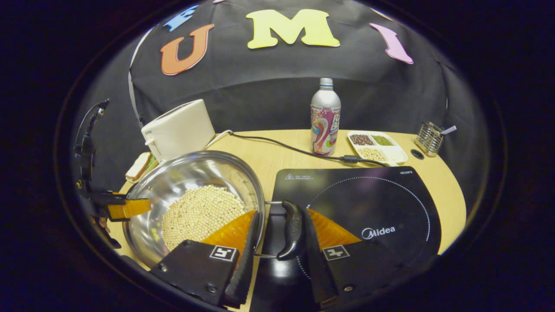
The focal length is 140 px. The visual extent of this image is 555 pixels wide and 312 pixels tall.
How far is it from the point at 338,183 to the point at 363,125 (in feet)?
1.623

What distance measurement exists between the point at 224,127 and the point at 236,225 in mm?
563

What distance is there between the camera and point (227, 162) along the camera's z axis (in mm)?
233

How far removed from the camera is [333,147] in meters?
0.326

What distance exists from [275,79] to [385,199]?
1.764 feet

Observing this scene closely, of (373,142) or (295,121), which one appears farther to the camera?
(295,121)

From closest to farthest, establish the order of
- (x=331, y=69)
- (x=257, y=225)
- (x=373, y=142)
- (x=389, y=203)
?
(x=257, y=225) → (x=389, y=203) → (x=373, y=142) → (x=331, y=69)

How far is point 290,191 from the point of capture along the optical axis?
197 mm

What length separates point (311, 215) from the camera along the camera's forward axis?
0.129 meters

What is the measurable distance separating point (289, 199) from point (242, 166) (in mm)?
90

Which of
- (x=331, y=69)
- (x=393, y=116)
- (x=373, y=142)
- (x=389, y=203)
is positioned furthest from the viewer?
(x=393, y=116)

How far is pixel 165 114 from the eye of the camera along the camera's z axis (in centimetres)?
30.7

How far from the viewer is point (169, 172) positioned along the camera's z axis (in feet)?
0.759

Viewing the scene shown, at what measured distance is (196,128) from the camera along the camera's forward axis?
363mm

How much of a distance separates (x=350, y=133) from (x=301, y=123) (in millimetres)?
235

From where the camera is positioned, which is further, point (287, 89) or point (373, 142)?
point (287, 89)

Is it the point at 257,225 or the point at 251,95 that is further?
the point at 251,95

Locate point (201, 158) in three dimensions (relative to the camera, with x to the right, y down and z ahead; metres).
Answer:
(-0.153, -0.002, 0.248)

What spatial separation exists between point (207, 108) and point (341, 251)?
0.643 m

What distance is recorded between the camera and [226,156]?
9.15 inches

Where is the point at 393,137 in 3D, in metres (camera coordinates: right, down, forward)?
(0.407, -0.088, 0.372)

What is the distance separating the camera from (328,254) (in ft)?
0.202

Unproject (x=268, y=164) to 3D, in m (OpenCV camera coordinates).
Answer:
(-0.026, 0.014, 0.331)
